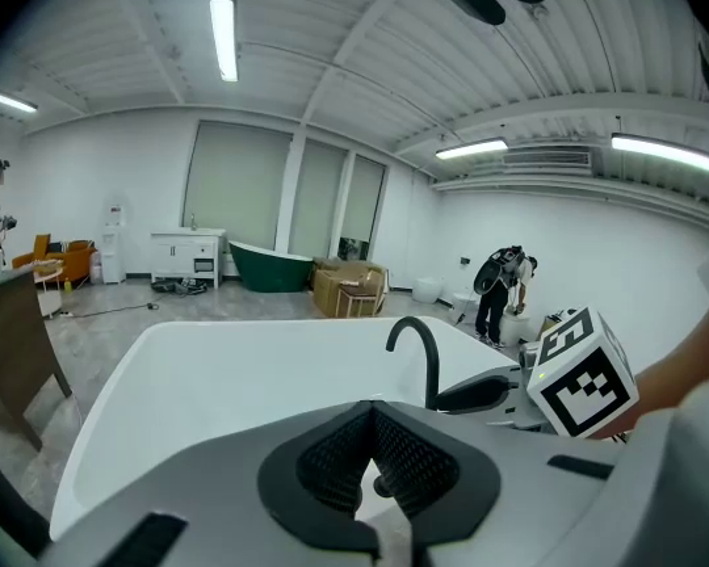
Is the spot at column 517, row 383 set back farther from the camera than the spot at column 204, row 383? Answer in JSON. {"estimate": false}
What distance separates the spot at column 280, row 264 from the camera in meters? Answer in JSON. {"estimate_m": 2.8}
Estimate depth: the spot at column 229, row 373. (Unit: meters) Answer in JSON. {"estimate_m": 0.7}
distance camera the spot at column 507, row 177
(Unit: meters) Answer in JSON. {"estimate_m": 2.5}
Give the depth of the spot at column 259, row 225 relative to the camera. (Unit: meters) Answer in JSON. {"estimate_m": 3.2}
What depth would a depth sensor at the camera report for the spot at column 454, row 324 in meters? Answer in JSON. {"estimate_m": 3.0}
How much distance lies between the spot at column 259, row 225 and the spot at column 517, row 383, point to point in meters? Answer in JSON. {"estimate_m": 3.7}
